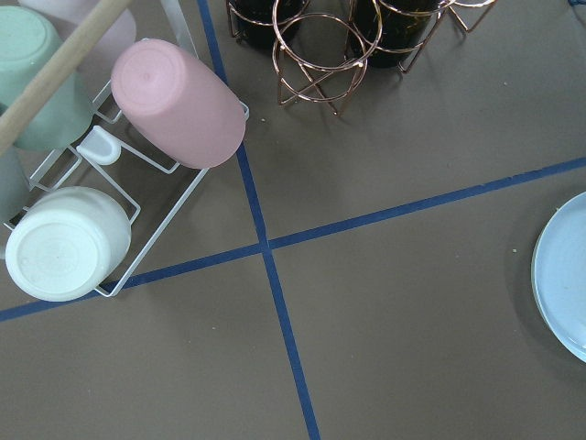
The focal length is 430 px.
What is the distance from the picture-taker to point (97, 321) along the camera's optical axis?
40.1cm

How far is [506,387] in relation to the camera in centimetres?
41.7

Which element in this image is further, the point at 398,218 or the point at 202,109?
the point at 398,218

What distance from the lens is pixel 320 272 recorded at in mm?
420

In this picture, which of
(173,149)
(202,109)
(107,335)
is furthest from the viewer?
(107,335)

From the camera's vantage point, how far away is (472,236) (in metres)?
0.434

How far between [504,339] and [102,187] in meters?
0.424

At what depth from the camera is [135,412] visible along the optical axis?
393 mm

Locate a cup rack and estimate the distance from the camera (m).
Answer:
(100, 145), 0.266 m

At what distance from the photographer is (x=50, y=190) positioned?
406mm

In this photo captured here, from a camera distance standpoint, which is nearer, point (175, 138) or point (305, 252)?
point (175, 138)

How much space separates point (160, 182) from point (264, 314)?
164 millimetres

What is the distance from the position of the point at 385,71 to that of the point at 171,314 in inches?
13.00

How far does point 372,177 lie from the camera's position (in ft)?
1.428

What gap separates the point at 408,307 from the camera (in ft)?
1.381

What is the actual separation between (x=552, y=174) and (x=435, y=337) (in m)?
0.213

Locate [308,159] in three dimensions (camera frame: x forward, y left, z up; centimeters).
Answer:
(43.4, -1.5, 6.5)

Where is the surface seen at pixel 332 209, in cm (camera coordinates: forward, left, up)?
(42.9, -4.0, 1.3)
